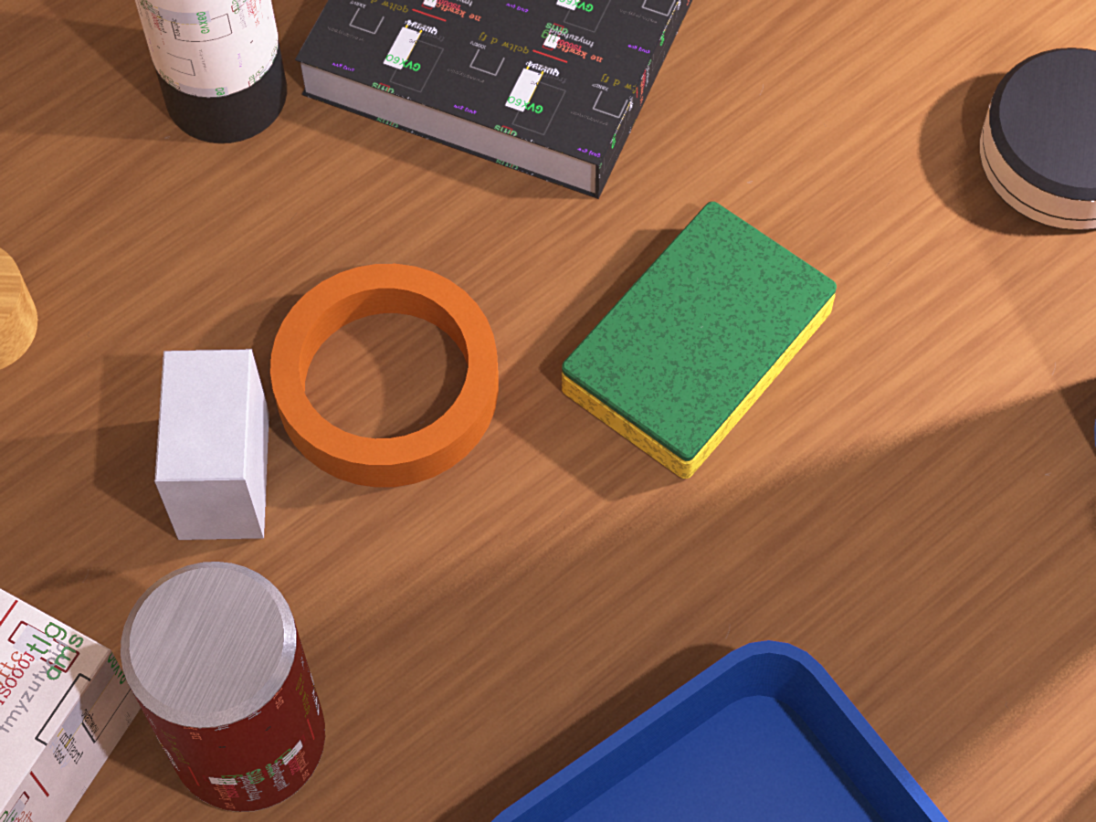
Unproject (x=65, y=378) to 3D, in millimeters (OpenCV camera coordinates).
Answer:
(-221, -15, 1010)

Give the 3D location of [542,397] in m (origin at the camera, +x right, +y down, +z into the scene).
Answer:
(-0.003, -0.006, 1.005)

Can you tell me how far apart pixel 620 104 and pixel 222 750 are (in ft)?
1.23

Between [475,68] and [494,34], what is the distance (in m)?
0.02

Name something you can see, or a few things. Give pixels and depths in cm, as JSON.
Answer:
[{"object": "box", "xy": [213, 444], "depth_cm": 92.4}, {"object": "can", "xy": [225, 685], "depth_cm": 81.7}]

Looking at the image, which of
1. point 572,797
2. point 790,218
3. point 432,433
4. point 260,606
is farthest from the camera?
point 790,218

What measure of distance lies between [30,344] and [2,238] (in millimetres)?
60

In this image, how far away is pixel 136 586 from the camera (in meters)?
0.96

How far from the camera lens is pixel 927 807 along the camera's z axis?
862 millimetres

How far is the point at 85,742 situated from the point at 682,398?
0.29m

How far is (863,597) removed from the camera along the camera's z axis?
3.152 ft

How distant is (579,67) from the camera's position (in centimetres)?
104.8

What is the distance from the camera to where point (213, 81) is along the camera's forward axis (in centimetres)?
101.9

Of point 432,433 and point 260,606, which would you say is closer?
point 260,606

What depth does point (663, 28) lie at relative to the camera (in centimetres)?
105.8

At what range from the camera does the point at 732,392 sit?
3.204 feet

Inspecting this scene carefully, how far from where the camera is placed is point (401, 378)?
100.9cm

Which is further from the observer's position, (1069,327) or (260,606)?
(1069,327)
